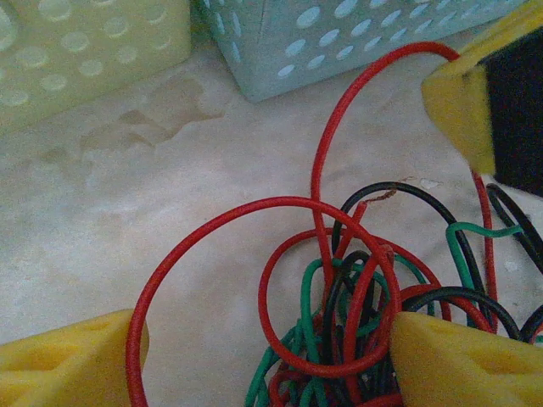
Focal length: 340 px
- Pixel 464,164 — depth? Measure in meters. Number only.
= 0.168
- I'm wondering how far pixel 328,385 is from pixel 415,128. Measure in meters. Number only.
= 0.127
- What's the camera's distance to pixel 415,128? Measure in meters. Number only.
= 0.169
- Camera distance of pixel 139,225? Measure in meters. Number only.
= 0.139
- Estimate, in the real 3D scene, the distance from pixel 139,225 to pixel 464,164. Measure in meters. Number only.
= 0.159
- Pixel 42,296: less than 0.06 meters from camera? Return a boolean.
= False
